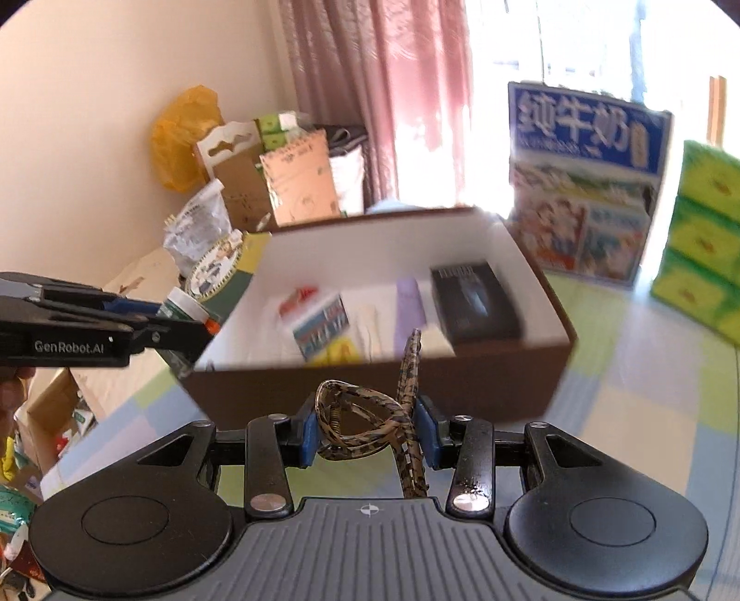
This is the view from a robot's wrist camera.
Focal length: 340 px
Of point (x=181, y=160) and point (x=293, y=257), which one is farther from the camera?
Point (x=181, y=160).
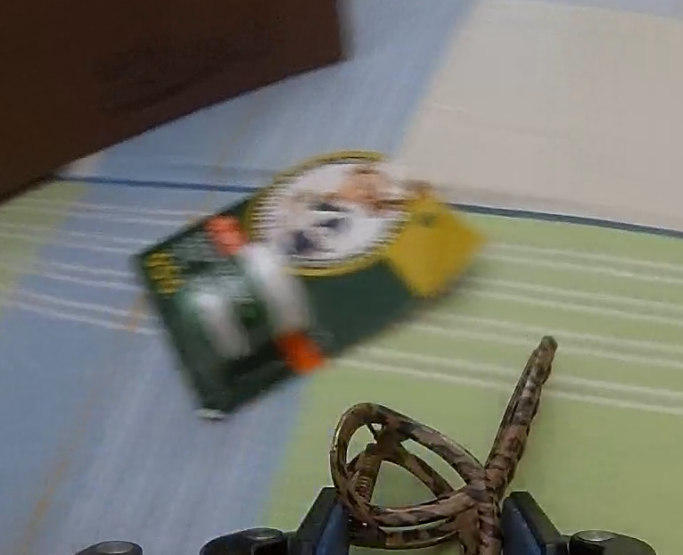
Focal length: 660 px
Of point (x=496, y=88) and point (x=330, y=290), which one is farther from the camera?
Point (x=496, y=88).
